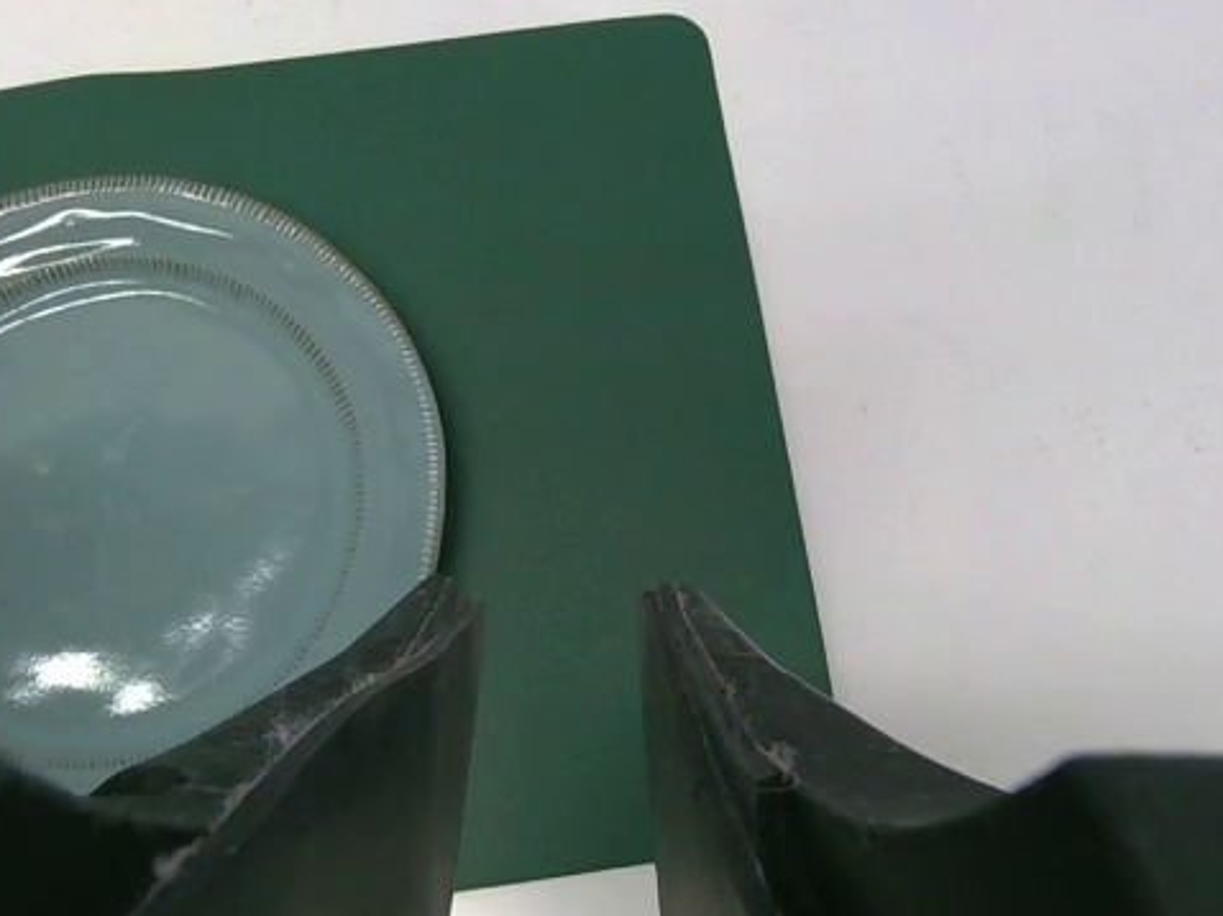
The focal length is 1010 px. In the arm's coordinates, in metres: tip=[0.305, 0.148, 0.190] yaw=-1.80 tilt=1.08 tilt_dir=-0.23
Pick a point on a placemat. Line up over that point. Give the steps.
Placemat: pixel (582, 259)
Where the gripper would land: (563, 657)
Gap right in the picture ≈ 0.006 m
Gap up in the picture ≈ 0.139 m
Picture right, in the arm's axes = (cos(yaw), sin(yaw)) = (cos(-1.80), sin(-1.80)) = (-0.227, -0.974)
Picture up, in the arm's axes = (-sin(yaw), cos(yaw)) = (0.974, -0.227)
Move = gap right * picture right + gap up * picture up = 0.006 * (-0.227, -0.974) + 0.139 * (0.974, -0.227) = (0.134, -0.037) m
Goal = tip + move = (0.305, 0.148) + (0.134, -0.037) = (0.439, 0.111) m
Length of the move = sqrt(0.134^2 + (-0.037)^2) = 0.139 m
Already lined up (within 0.02 m)? 0.139 >= 0.02, so no
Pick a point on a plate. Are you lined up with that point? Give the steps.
Plate: pixel (95, 477)
Where the gripper would land: (563, 657)
Gap right in the picture ≈ -0.154 m
Gap up in the picture ≈ 0.057 m
Picture right, in the arm's axes = (cos(yaw), sin(yaw)) = (cos(-1.80), sin(-1.80)) = (-0.227, -0.974)
Picture up, in the arm's axes = (-sin(yaw), cos(yaw)) = (0.974, -0.227)
Move = gap right * picture right + gap up * picture up = -0.154 * (-0.227, -0.974) + 0.057 * (0.974, -0.227) = (0.090, 0.137) m
Goal = tip + move = (0.305, 0.148) + (0.090, 0.137) = (0.395, 0.285) m
Length of the move = sqrt(0.090^2 + 0.137^2) = 0.164 m
Lined up (within 0.02 m)? 0.164 >= 0.02, so no
